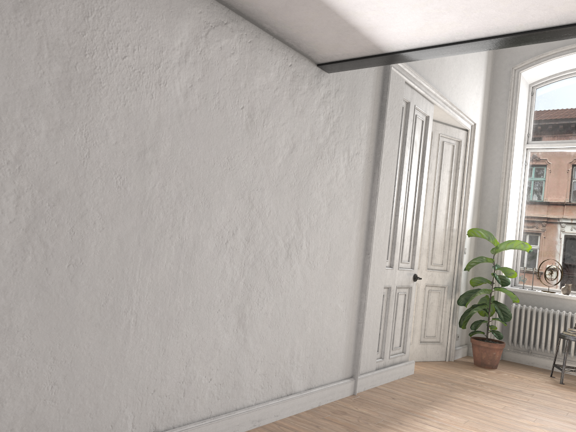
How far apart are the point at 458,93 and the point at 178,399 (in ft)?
15.4

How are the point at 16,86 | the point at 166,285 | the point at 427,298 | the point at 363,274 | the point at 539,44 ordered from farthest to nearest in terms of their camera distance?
the point at 539,44 → the point at 427,298 → the point at 363,274 → the point at 166,285 → the point at 16,86

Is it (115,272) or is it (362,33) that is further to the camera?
(362,33)

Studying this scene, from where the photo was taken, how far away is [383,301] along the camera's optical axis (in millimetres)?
4630

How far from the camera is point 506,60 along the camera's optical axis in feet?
21.7

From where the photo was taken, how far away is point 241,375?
3082 millimetres

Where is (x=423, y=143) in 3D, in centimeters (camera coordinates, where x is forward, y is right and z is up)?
(515, 140, 80)

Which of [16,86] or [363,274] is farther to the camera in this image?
[363,274]

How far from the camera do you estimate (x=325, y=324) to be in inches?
150

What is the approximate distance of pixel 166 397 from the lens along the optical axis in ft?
8.61

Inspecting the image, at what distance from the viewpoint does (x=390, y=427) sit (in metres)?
3.47

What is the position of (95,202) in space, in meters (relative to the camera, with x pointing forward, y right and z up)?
(2.24, -0.86, 0.08)

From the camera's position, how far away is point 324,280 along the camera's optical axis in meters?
3.76

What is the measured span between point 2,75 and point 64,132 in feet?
1.02

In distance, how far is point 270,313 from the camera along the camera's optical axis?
129 inches

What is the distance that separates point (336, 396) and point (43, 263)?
2.63 meters

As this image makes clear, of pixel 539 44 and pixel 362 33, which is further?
pixel 539 44

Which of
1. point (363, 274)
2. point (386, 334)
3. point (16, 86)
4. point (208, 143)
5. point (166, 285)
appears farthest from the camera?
point (386, 334)

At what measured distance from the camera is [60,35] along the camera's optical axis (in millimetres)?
2065

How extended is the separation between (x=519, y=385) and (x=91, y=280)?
461cm

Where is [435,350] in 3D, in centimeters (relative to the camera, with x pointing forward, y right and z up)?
(590, 175, -154)

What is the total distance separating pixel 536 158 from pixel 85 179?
20.6 ft

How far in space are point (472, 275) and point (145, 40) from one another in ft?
17.9
